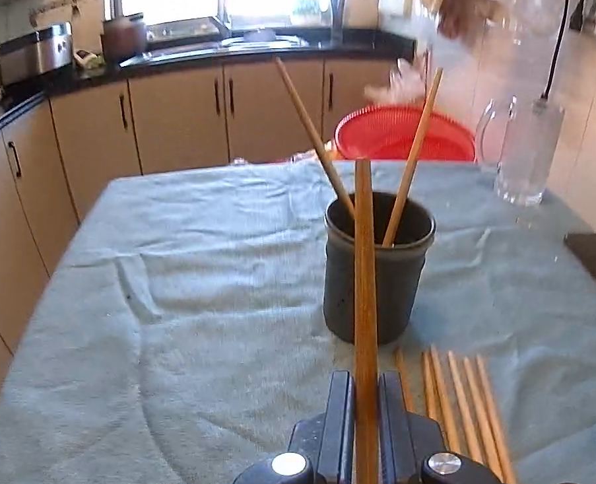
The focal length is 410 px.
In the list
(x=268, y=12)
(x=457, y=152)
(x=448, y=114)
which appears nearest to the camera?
(x=457, y=152)

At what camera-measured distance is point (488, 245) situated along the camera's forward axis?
1.427ft

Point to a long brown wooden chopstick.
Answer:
[364, 300]

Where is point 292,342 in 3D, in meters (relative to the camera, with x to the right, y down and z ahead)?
(-0.006, 0.081, 0.324)

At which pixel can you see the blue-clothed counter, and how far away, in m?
(172,315), 0.353 m

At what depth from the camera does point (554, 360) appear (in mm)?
289

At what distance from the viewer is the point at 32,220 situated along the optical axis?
1.236 meters

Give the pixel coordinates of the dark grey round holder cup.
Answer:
(379, 269)

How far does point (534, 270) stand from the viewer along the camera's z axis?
39.6cm

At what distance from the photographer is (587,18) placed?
1.669ft

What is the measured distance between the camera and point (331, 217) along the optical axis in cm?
29.3

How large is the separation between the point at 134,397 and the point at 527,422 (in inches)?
11.68

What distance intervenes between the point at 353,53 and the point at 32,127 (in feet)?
3.968

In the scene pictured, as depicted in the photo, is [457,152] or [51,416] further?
[457,152]

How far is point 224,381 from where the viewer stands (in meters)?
0.292

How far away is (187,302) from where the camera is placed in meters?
0.367

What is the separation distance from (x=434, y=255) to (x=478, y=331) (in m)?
0.116

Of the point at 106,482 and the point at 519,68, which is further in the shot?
the point at 519,68

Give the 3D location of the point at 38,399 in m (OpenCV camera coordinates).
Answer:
(-0.222, 0.120, 0.269)

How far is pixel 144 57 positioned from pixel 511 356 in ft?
5.668
